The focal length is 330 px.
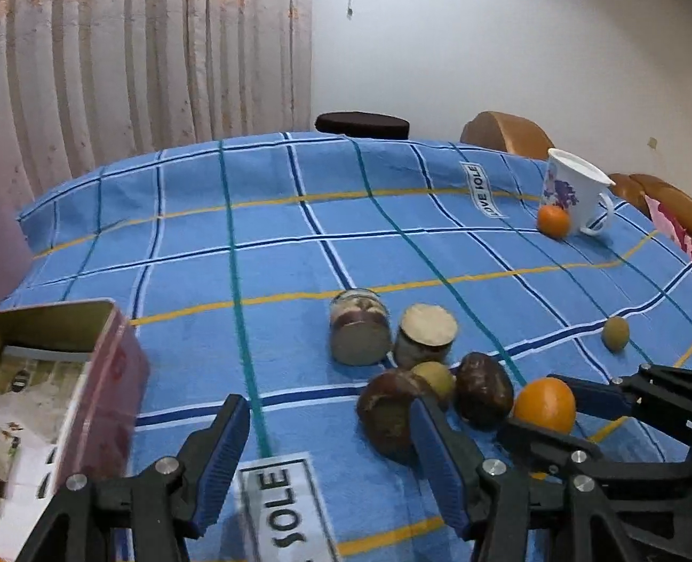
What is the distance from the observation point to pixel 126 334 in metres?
0.14

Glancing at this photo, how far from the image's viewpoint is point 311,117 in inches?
94.73

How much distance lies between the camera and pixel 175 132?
113.5 cm

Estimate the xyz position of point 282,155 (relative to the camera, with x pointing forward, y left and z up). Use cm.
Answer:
(35.3, 7.0, 14.5)

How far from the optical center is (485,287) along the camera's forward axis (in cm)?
25.0

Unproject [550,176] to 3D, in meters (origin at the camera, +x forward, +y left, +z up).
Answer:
(0.368, -0.277, 0.149)

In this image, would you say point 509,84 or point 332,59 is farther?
point 332,59

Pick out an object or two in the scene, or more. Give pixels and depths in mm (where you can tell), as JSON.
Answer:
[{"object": "white cup", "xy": [572, 197], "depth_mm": 346}, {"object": "small fruit", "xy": [614, 332]}, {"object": "dark brown fruit", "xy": [383, 419], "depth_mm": 133}, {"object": "tin box", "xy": [47, 309], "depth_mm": 136}]

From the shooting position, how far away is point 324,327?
202mm

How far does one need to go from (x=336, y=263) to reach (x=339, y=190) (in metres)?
0.13

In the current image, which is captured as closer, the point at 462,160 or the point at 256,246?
the point at 256,246

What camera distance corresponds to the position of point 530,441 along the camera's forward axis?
121mm

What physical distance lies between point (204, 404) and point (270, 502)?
0.06 meters

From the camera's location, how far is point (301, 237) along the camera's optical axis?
0.956 feet

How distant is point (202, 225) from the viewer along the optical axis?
0.30 metres

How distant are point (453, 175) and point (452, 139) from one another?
2274mm

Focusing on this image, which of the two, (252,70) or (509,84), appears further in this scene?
(509,84)

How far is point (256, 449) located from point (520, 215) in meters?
0.42
